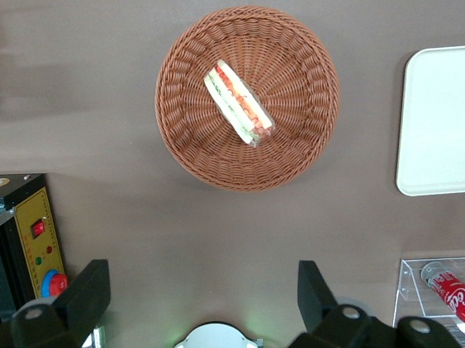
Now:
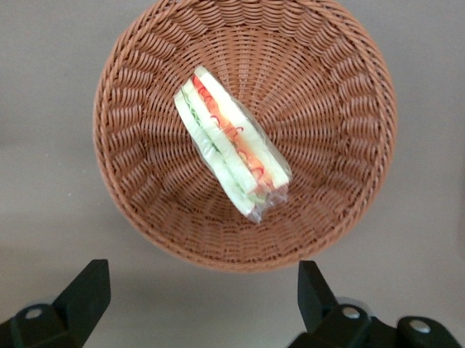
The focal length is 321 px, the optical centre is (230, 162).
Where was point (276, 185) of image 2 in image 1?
[265, 127]
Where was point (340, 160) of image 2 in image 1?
[308, 121]
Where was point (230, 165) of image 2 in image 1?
[239, 117]
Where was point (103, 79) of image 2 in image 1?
[163, 67]
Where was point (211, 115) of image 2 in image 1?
[228, 89]
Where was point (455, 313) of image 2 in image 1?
[386, 229]
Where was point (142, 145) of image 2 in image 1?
[181, 109]
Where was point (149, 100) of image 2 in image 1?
[187, 80]
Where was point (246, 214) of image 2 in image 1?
[248, 142]
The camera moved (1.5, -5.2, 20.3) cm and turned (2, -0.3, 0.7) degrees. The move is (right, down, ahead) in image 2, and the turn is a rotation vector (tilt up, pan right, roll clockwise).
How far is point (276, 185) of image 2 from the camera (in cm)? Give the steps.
In image 1: (265, 127)
Lens distortion: small
With the camera's turn undone = (265, 127) rotated by (-2, 0.3, -0.7) degrees = (266, 138)
Parallax in y = 138 - 185 = -47 px
Pixels from centre = 138 - 162 = -24 px
Depth = (focal length * move down - pixels from centre * move ahead) / parallax = (321 * (-5.2) - (-24) * 20.3) / (-47) = (-1669.2 - (-487.2)) / (-47) = -1182 / (-47) = 25.1 cm
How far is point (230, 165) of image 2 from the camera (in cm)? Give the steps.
In image 1: (239, 117)
Lens distortion: small
With the camera's turn undone = (239, 117) rotated by (-2, 0.3, -0.7) degrees = (240, 128)
Parallax in y = 128 - 165 = -37 px
Pixels from centre = 128 - 162 = -34 px
Depth = (focal length * move down - pixels from centre * move ahead) / parallax = (321 * (-5.2) - (-34) * 20.3) / (-37) = (-1669.2 - (-690.2)) / (-37) = -979 / (-37) = 26.5 cm
